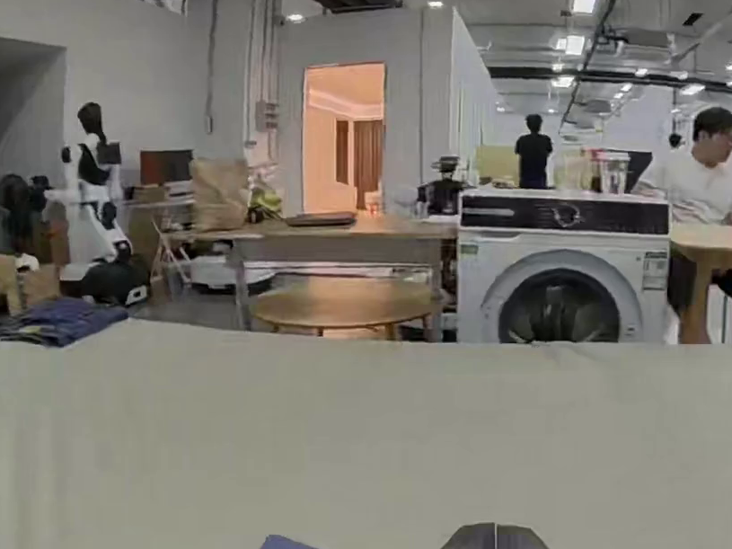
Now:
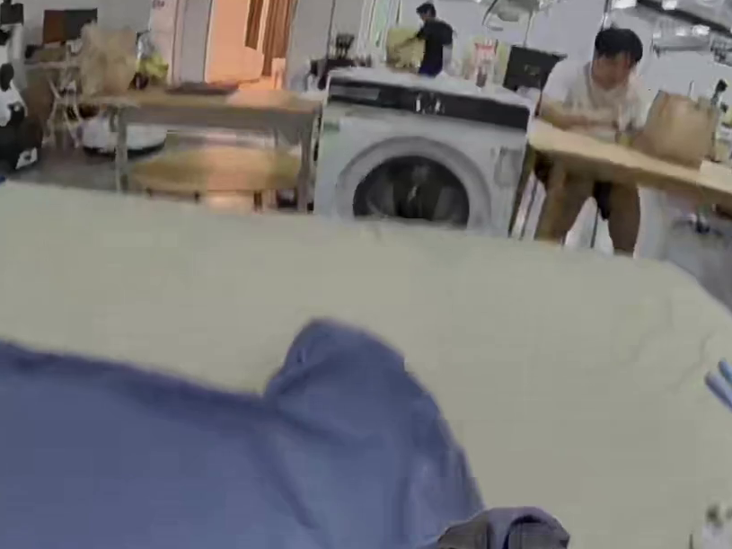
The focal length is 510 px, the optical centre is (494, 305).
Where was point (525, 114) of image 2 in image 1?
[664, 212]
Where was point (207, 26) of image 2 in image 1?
[300, 163]
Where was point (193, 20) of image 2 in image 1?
[286, 158]
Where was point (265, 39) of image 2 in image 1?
[355, 173]
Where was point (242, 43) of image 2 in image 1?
[334, 179]
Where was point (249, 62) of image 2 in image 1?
[343, 197]
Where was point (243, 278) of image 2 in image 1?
[429, 424]
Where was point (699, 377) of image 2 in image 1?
out of view
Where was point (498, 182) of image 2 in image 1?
[647, 289]
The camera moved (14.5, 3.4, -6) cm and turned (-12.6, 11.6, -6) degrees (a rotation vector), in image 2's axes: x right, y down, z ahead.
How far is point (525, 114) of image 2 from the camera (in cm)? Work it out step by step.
In image 1: (664, 212)
Lens distortion: too large to triangulate
Depth by eye ≈ 136.5 cm
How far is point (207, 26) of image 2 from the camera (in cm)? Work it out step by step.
In image 1: (300, 163)
Lens distortion: too large to triangulate
Depth by eye ≈ 500.2 cm
